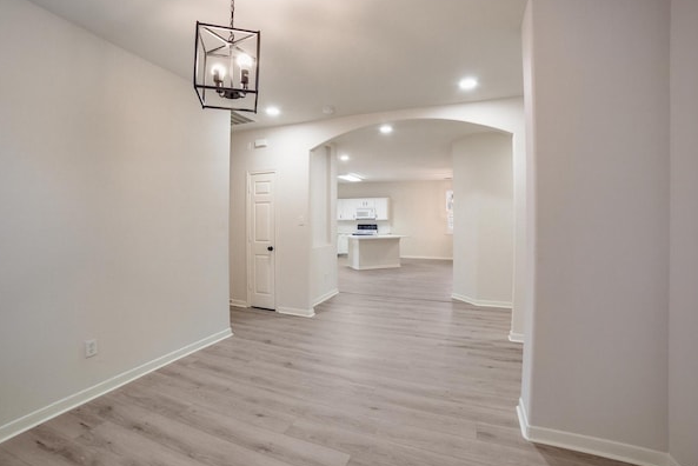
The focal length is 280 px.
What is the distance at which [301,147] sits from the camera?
14.1ft

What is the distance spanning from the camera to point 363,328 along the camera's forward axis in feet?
12.3

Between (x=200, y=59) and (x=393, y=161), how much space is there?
567 centimetres

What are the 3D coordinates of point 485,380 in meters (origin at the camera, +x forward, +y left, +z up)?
(2.45, -1.19, -1.29)

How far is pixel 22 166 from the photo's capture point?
1.87 m

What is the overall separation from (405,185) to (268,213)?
7.52 m

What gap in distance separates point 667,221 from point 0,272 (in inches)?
155

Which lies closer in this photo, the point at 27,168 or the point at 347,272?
the point at 27,168

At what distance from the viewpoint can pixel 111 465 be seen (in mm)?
1563

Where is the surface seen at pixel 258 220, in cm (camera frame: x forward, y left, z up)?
(463, 149, 20)

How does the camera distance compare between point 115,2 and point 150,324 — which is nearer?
point 115,2

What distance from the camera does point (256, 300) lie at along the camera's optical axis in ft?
15.3

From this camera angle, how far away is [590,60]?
65.5 inches

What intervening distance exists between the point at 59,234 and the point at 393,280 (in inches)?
235

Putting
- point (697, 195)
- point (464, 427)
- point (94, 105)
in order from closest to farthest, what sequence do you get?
point (697, 195) → point (464, 427) → point (94, 105)

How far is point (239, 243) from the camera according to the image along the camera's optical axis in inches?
188

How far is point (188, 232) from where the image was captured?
3.01 meters

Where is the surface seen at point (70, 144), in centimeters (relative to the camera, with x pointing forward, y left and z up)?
(209, 206, 66)

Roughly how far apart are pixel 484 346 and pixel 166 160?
12.7 feet

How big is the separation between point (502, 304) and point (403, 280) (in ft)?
8.41

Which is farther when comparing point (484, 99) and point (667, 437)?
point (484, 99)

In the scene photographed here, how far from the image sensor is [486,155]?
191 inches

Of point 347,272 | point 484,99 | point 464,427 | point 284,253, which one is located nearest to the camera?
point 464,427
